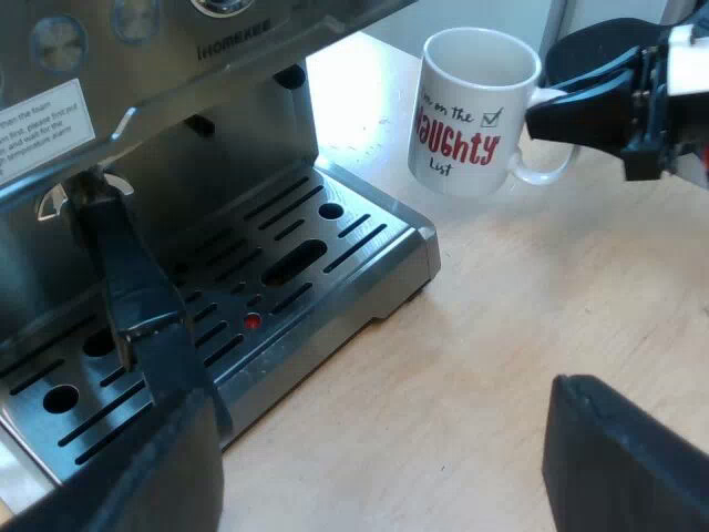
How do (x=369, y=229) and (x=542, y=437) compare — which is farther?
(x=369, y=229)

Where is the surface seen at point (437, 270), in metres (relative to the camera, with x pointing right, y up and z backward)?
(0.056, 0.009, -0.516)

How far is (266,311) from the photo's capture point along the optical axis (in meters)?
0.43

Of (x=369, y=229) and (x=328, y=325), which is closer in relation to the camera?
(x=328, y=325)

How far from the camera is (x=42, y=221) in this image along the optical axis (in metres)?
0.37

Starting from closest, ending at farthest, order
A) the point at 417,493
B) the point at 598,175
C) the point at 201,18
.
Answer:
the point at 201,18 < the point at 417,493 < the point at 598,175

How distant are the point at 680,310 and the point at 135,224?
0.42 metres

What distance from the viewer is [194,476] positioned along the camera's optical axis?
0.10 meters

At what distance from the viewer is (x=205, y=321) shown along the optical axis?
0.42 metres

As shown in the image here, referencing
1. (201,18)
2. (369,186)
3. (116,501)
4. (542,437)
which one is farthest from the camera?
(369,186)

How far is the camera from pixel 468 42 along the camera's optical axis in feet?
1.61

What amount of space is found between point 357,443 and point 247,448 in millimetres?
69

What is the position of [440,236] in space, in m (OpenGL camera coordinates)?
(0.065, 0.039, -0.567)

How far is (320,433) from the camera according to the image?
0.43 m

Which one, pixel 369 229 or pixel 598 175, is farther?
pixel 598 175

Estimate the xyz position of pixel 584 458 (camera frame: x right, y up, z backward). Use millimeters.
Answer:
(33, -26, -102)

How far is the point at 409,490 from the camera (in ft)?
1.34

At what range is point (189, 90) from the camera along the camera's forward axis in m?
0.27

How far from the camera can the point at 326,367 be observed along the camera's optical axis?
466mm

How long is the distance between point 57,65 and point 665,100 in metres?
0.33

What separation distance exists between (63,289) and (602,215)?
439 mm

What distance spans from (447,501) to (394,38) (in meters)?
1.45

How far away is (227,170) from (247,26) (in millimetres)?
204
